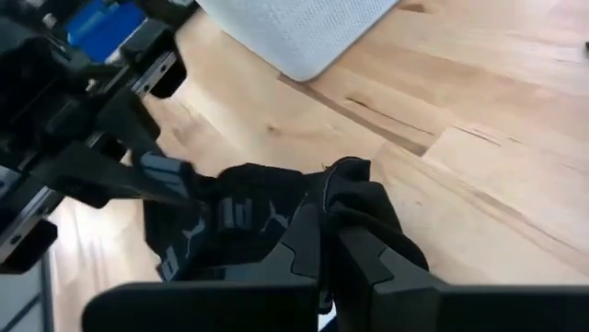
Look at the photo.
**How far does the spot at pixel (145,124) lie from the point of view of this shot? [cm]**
20.3 centimetres

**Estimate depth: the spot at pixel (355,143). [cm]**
25.5 centimetres

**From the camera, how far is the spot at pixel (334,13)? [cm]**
29.3 centimetres

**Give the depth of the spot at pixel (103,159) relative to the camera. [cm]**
17.6 centimetres

